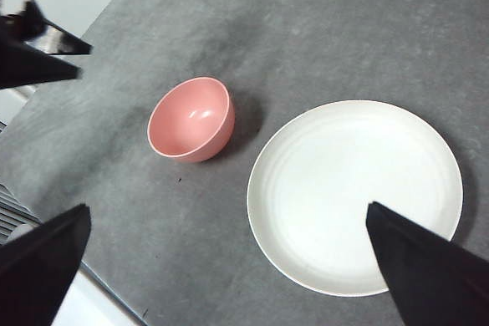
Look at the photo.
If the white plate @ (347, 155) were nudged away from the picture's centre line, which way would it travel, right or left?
right

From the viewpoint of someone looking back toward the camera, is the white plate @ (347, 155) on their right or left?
left

